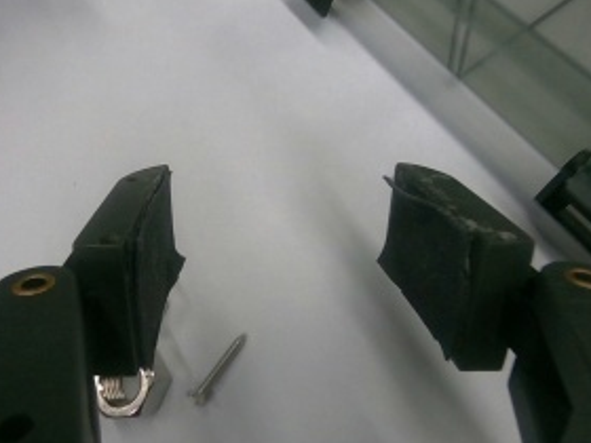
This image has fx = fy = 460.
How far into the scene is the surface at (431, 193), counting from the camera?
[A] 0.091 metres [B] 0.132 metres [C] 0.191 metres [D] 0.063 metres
A
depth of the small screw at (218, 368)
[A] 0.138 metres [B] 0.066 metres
A
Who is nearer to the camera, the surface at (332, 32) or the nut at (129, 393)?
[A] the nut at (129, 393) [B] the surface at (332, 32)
A
